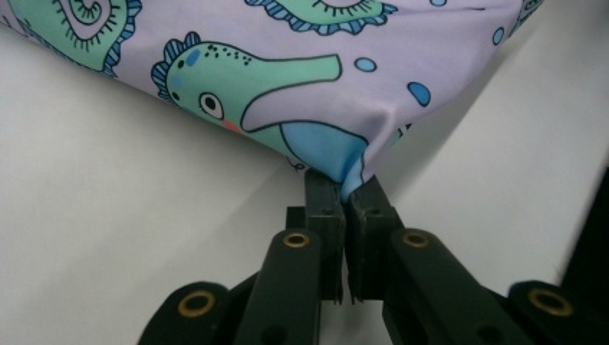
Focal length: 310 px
> which is deeper the point at (405, 43) or the point at (408, 252)
Answer in a sentence.
It's the point at (405, 43).
> How long would a straight line from the point at (379, 282) to the point at (405, 43) be? Tell me briefly.
Roughly 8.7 cm.
> the depth at the point at (239, 65)? Answer in a sentence.
The point at (239, 65) sits about 11.1 cm away.
> In this image, which is closer: the point at (379, 282) or the point at (480, 25)? Tell me briefly.
the point at (379, 282)
